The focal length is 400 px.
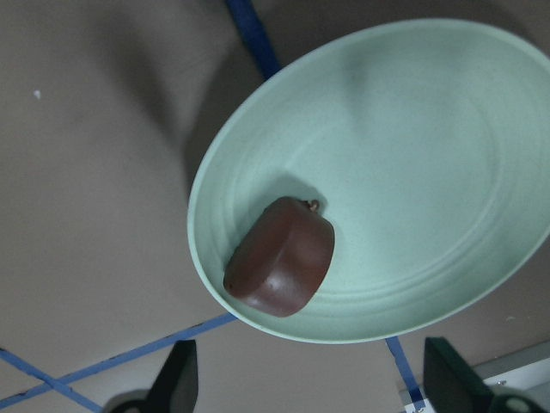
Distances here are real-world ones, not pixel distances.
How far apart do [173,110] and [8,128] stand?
0.07m

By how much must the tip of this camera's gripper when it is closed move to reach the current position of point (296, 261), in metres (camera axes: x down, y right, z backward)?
(-0.032, -0.003, -0.029)

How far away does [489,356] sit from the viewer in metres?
0.35

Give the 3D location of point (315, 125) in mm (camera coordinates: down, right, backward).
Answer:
(-38, 18, -189)

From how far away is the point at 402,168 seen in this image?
0.692 feet

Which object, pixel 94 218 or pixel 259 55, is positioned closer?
pixel 259 55

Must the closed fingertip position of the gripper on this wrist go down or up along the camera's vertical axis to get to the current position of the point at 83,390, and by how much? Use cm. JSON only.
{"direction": "down", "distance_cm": 8.2}

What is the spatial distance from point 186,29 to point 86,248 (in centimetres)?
13.1

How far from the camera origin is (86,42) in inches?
6.18

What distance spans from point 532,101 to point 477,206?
70 millimetres

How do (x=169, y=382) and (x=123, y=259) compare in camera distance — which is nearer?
(x=169, y=382)

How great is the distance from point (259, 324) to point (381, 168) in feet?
0.38

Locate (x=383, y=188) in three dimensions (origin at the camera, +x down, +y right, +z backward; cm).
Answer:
(-0.9, 5.7, -21.8)

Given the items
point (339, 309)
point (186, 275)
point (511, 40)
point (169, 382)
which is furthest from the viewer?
point (339, 309)

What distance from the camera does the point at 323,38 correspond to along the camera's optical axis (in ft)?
0.55

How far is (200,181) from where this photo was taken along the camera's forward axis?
0.17 meters

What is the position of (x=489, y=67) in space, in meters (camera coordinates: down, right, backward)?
(-0.061, 0.093, -0.175)

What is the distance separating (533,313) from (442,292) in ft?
0.40

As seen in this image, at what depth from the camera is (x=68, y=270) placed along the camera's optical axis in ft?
0.74

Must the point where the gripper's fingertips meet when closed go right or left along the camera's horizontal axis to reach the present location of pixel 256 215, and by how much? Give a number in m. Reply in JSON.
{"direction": "left", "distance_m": 0.024}

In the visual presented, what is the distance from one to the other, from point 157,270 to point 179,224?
38 mm

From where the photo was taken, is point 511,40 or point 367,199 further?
point 367,199

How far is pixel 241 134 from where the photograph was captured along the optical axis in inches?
6.91

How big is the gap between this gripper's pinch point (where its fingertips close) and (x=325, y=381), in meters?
0.21

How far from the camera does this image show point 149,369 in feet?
0.98

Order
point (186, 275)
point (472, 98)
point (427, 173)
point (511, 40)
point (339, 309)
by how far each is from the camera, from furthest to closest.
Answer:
point (339, 309)
point (186, 275)
point (427, 173)
point (472, 98)
point (511, 40)

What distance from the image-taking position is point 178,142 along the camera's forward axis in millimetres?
188
